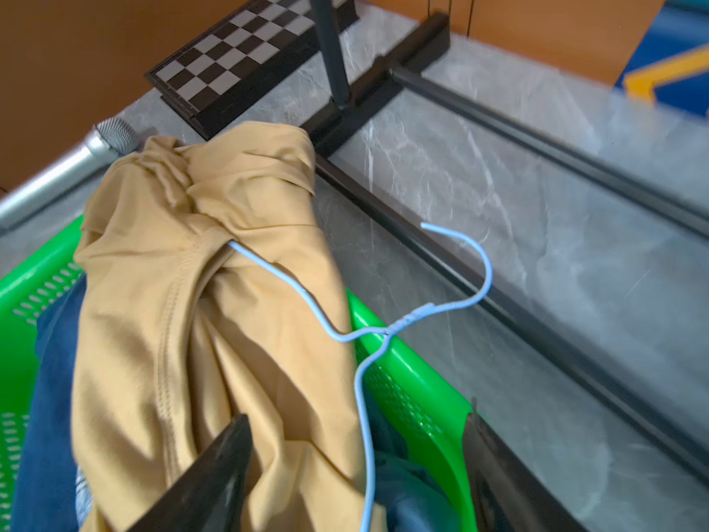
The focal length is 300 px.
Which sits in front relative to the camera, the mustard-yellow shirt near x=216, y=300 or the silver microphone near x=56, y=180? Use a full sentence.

Of the mustard-yellow shirt near x=216, y=300 and the silver microphone near x=56, y=180, the camera is closer to the mustard-yellow shirt.

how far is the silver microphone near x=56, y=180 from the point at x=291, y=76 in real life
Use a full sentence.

The point at x=291, y=76 and the silver microphone near x=56, y=180 sit about 35.4 cm from each other.

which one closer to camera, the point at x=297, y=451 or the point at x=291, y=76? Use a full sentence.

Of the point at x=297, y=451 and the point at x=291, y=76, the one in front from the camera's view is the point at x=297, y=451.

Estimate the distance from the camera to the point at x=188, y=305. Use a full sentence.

The point at x=188, y=305 lies at roughly 17.9 cm from the camera.

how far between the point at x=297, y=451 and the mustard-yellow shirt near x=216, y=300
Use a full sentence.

The direct distance between the point at x=297, y=451 and the mustard-yellow shirt near x=216, y=300 works out to 10.2 cm.

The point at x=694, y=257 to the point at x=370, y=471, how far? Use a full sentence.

In the real scene, the point at x=694, y=257 and the point at x=370, y=471 are separated by 32.8 cm, point to point.

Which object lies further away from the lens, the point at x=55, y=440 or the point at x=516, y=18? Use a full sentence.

Depth comparison of the point at x=55, y=440 and the point at x=516, y=18: the farther is the point at x=516, y=18.

